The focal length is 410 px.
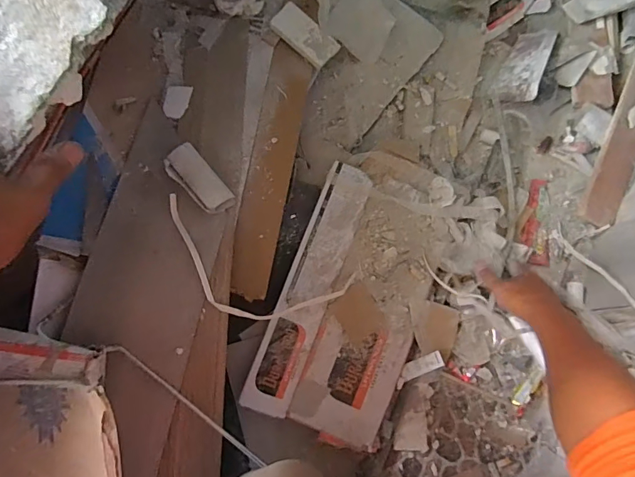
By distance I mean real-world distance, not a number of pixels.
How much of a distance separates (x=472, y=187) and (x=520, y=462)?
453 mm

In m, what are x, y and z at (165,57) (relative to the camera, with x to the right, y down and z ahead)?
(-0.225, -0.268, 0.606)

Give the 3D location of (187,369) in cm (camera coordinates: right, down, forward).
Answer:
(-16.8, 17.0, 52.7)

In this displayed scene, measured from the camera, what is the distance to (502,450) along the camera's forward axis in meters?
0.648

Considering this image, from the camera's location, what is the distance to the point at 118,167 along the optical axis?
1.848 feet

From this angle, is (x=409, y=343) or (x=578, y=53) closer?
(x=409, y=343)

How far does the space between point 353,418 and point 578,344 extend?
33.1 centimetres

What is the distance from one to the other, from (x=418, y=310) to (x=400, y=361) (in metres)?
0.086

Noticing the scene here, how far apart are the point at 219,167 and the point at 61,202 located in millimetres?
206

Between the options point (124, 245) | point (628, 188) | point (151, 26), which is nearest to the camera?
point (124, 245)

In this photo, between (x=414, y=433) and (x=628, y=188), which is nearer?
(x=414, y=433)

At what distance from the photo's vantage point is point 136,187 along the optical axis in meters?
0.559

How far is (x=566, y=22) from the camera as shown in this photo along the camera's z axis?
81.3cm

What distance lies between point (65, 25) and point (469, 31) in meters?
0.724

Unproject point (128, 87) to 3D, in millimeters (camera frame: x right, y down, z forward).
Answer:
(-273, -218, 592)

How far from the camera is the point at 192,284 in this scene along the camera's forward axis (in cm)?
53.9

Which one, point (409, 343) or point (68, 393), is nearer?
point (68, 393)

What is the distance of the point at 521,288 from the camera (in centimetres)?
57.6

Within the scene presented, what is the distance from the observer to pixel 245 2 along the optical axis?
0.639m

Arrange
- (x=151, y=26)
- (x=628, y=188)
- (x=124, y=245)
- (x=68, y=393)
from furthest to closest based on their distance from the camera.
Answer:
1. (x=628, y=188)
2. (x=151, y=26)
3. (x=124, y=245)
4. (x=68, y=393)

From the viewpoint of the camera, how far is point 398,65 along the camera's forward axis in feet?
2.451

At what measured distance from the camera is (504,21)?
2.773 ft

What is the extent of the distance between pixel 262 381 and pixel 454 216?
1.346 ft
